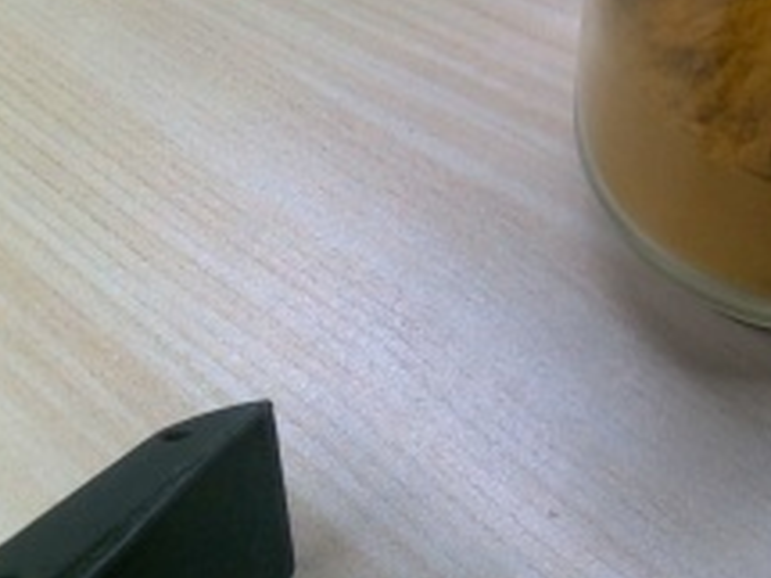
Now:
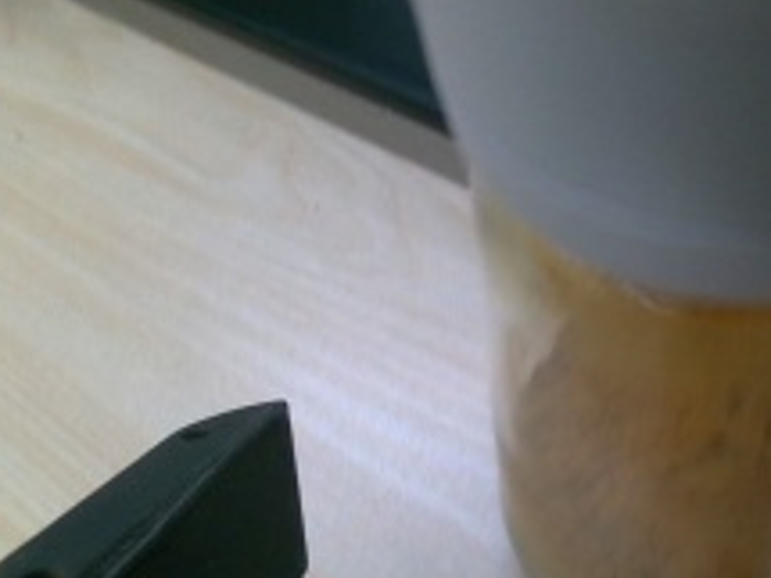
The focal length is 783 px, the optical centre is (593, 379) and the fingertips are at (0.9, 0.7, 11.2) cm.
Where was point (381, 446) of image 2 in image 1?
[410, 109]
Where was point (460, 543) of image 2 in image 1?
[515, 218]
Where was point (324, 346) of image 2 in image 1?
[337, 2]
